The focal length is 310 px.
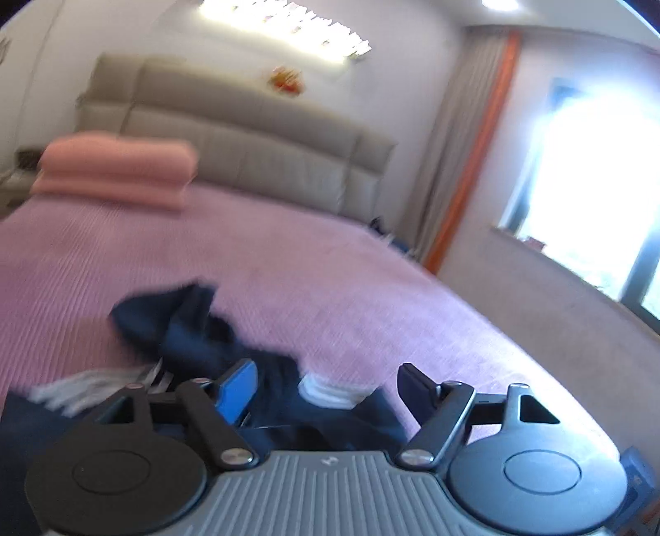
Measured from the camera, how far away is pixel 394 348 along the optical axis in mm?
699

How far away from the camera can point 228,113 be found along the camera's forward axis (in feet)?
4.501

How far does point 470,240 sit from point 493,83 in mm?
1399

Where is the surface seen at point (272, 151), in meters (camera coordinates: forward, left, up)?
(1.597, 0.327, 0.802)

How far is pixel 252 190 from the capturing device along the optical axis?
1.651 meters

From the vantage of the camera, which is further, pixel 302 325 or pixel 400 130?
pixel 400 130

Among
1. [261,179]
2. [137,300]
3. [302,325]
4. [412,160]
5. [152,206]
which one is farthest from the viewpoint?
[412,160]

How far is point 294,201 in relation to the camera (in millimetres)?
1812

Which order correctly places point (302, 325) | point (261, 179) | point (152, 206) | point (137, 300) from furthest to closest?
point (261, 179) > point (152, 206) > point (302, 325) > point (137, 300)

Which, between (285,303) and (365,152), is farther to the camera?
(365,152)

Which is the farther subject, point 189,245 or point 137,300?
point 189,245

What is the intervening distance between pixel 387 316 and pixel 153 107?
4.906 ft

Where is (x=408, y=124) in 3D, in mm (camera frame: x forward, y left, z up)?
(2179, -639, 1375)

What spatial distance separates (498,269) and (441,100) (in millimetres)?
1532

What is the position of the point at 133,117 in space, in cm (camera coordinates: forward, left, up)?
(112.7, 99.1, 88.8)

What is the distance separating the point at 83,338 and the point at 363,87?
2258 millimetres

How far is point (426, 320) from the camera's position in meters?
0.943

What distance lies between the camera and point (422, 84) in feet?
6.581

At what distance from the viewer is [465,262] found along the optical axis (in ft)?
7.180

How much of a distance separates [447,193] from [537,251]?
0.924 meters

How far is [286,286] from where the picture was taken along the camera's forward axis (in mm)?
786

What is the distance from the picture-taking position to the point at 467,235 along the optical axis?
2.197m

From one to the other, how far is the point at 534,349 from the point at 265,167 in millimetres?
1969
